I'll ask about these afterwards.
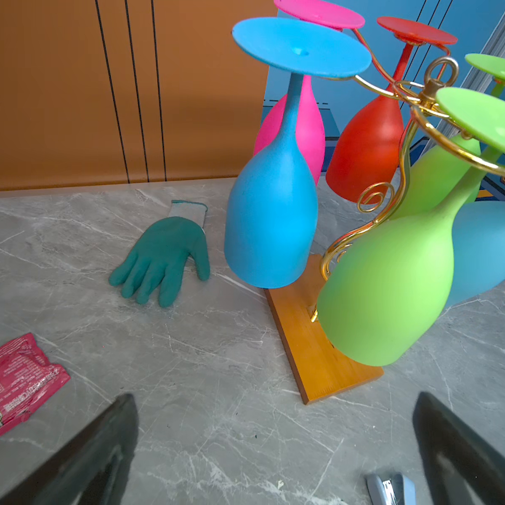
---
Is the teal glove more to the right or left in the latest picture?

Left.

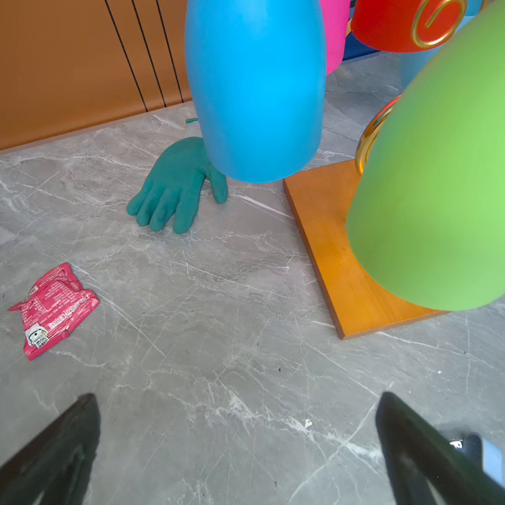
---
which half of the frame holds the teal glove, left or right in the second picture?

Left.

